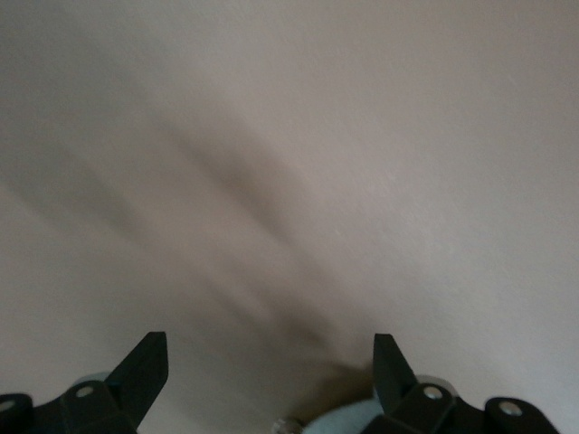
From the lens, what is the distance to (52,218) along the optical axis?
0.717 feet

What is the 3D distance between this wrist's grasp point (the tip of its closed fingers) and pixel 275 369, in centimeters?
11.4

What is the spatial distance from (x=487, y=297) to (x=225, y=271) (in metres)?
0.192

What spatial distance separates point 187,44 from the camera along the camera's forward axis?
0.634 feet

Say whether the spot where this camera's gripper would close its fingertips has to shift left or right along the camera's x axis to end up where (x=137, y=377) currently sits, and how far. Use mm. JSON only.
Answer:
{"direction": "left", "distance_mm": 44}

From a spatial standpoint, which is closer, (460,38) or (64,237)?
(460,38)

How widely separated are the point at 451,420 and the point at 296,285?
15.5cm

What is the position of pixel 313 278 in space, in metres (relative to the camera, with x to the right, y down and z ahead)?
(0.015, 0.040, 0.244)

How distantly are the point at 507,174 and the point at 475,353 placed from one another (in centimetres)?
14.3

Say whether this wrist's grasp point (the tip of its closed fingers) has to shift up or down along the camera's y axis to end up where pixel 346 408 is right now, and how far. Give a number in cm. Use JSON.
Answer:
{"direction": "down", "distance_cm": 8.1}

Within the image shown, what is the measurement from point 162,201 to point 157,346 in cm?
10.5

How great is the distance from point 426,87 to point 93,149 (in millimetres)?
202

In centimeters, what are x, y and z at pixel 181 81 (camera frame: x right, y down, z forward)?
(-6.3, -7.9, 19.9)

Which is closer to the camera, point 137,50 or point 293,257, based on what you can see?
point 137,50

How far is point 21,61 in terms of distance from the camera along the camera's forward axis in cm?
19.0

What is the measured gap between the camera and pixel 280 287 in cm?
24.4

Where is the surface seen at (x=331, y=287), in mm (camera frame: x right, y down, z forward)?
(28, 47, 247)

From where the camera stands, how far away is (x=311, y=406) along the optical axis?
0.279 meters

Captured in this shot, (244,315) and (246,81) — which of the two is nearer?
(246,81)

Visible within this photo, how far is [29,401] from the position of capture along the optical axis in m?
0.103

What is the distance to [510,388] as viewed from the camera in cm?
28.8

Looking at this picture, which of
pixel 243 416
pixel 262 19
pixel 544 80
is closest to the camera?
pixel 262 19

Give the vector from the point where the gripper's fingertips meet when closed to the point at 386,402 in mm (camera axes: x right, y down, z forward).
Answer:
(45, 5, -36)

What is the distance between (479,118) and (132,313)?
0.862 feet

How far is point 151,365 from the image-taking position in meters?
0.135

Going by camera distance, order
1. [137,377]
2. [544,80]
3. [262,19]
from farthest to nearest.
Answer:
[544,80] > [262,19] > [137,377]

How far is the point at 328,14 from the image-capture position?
193 millimetres
